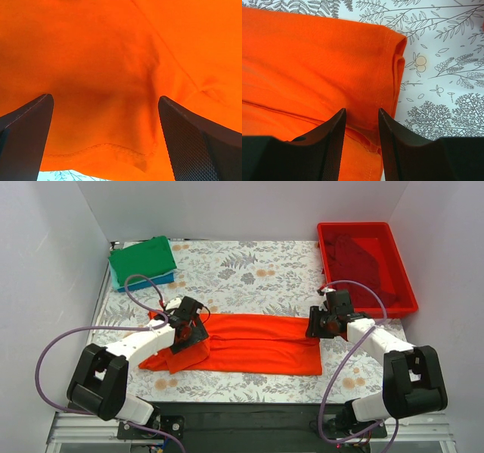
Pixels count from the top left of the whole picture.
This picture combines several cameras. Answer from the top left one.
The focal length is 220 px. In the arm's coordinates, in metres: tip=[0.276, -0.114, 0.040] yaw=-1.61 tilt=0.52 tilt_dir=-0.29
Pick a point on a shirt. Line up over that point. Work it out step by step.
Shirt: at (99, 22)
Going straight down, the gripper lands at: (101, 92)
Offset right in the image ≈ -0.001 m
Offset up in the image ≈ 0.051 m
Image right, in the arm's axes = (cos(yaw), sin(yaw)) = (cos(-1.61), sin(-1.61)) = (-0.039, -0.999)
Image up, in the arm's axes = (-sin(yaw), cos(yaw)) = (0.999, -0.039)
Move = offset right × image right + offset up × image up = -0.001 × (-0.039, -0.999) + 0.051 × (0.999, -0.039) = (0.051, -0.001) m
Target = tip + move = (0.276, -0.114) + (0.051, -0.001) = (0.327, -0.115) m
Length of the move = √(0.051² + (-0.001)²) = 0.051 m
Already lined up (within 0.02 m)? 0.051 ≥ 0.02, so no
